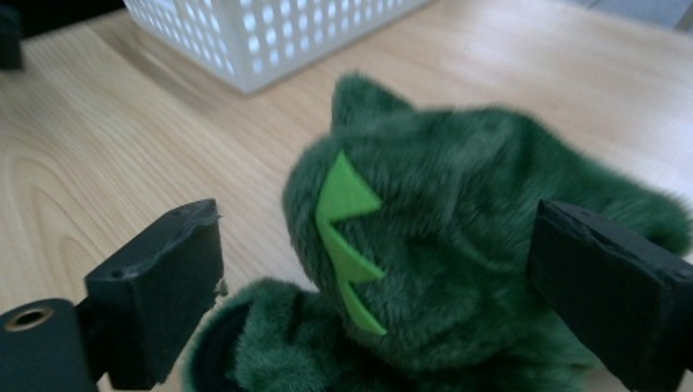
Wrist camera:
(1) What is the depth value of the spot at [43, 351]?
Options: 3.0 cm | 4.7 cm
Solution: 4.7 cm
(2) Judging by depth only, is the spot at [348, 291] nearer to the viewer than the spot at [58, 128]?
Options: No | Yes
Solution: Yes
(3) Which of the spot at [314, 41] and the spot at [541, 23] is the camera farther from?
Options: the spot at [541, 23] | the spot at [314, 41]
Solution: the spot at [541, 23]
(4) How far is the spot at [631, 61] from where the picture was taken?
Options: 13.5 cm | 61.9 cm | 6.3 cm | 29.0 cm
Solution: 29.0 cm
